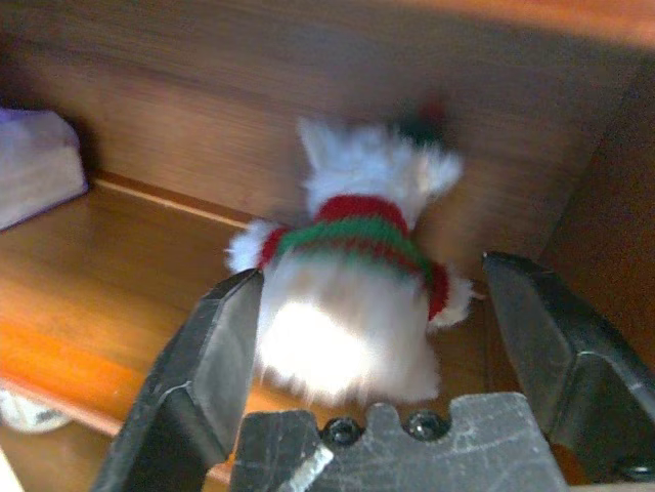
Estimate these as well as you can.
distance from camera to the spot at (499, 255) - 109 millimeters
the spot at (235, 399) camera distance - 83 millimeters
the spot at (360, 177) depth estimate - 198 millimeters
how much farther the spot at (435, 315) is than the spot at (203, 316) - 119 millimeters
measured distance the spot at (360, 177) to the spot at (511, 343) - 119 millimeters
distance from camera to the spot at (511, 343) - 98 millimeters
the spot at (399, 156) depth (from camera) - 199 millimeters
